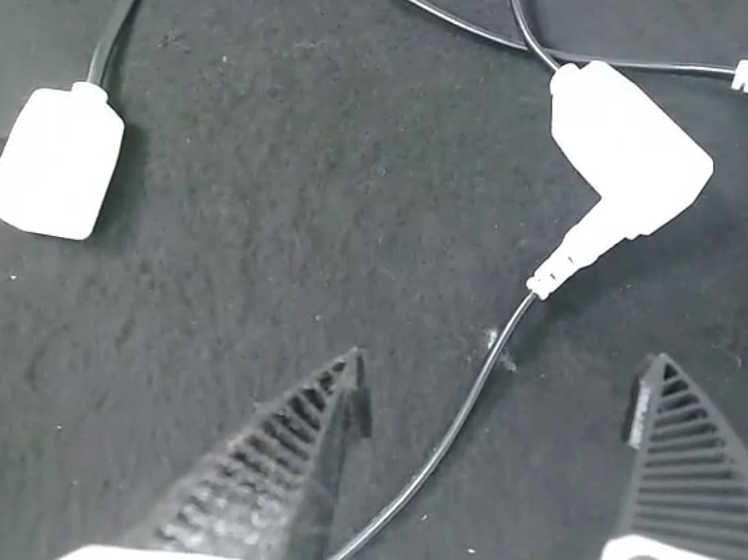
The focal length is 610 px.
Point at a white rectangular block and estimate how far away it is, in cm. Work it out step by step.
Pixel: (54, 157)
Opposite edges: (30, 232), (91, 85)
Size in pixels = sqrt((91 - 30)^2 + (232 - 85)^2) = 159 px
Actual size ≈ 6.0 cm
Distance = focal length * actual size / size in pixels = 610 * 6.0 / 159 = 23.0 cm
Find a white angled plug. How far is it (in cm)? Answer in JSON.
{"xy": [626, 157], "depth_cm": 18.2}
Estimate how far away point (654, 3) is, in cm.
21.4
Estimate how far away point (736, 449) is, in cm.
9.7
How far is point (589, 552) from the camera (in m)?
0.180
